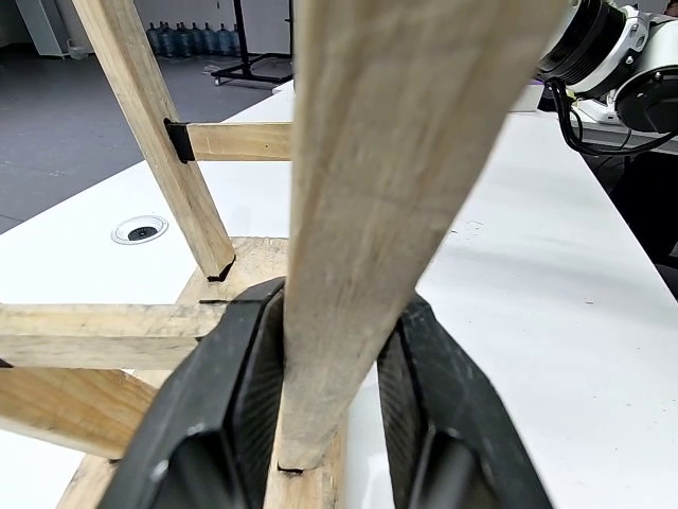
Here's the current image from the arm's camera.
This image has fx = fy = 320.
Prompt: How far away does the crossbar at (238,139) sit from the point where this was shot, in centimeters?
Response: About 21.1 cm.

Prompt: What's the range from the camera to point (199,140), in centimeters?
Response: About 21.4 cm.

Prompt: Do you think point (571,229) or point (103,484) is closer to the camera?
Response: Point (103,484).

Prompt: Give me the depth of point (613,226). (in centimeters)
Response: About 40.8 cm.

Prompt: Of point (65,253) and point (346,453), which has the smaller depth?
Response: Point (346,453).

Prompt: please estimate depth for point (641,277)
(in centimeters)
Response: About 33.2 cm.

